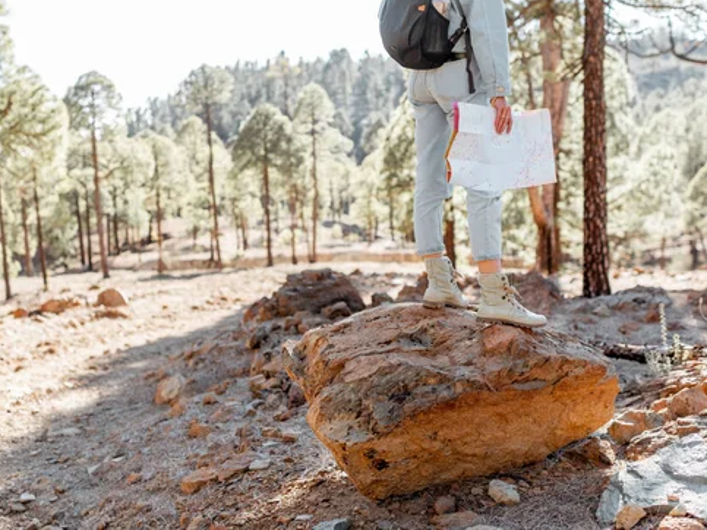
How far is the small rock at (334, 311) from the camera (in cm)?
778.3
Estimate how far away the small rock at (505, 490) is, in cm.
287.9
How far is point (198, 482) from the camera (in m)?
3.998
